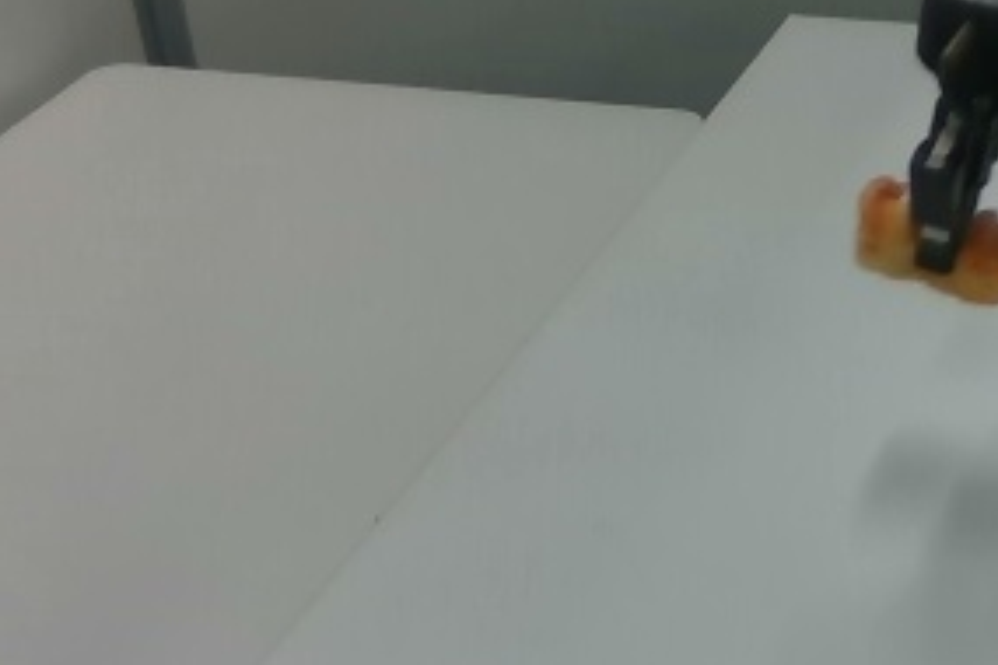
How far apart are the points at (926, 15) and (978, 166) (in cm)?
9.2
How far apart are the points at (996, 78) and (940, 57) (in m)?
0.032
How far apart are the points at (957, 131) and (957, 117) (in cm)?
0.8
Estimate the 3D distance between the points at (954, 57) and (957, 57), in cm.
0.2
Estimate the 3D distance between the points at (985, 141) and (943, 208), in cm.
4.3
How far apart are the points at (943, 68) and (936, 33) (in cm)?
1.9
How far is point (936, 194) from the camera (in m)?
1.177
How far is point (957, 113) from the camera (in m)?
1.165
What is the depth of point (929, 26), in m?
1.148
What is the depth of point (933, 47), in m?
1.151
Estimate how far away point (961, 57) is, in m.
1.141
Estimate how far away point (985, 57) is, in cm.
113.6
